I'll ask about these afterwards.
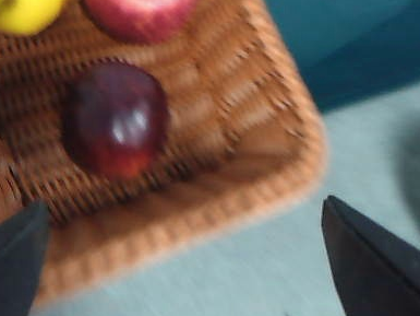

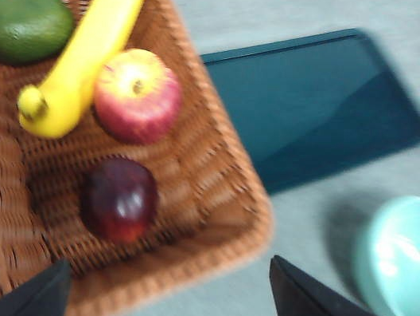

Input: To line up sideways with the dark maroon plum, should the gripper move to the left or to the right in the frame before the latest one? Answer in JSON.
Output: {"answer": "left"}
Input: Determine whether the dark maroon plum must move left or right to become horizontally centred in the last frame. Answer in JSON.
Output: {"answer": "right"}
